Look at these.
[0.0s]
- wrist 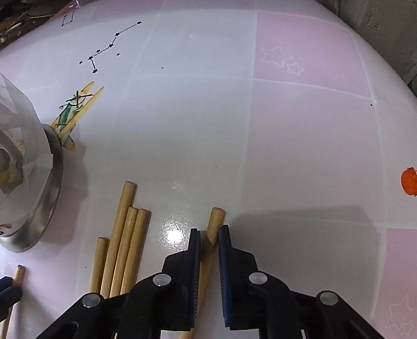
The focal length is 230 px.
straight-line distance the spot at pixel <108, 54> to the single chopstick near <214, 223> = 0.186 meters
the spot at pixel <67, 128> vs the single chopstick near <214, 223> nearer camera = The single chopstick near <214, 223>
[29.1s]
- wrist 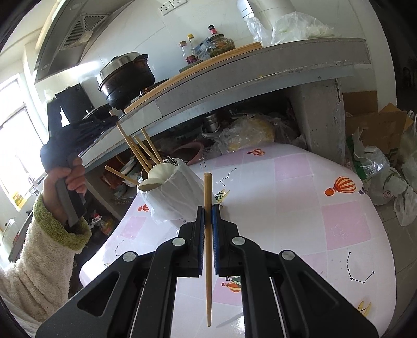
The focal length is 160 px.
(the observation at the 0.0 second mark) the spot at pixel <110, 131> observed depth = 0.160 meters
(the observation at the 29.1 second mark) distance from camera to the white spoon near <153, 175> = 0.274 meters
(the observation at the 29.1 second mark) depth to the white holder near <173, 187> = 0.274 meters
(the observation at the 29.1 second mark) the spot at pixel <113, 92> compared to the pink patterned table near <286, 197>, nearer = The pink patterned table near <286, 197>
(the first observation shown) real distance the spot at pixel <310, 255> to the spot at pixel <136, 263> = 0.103 meters
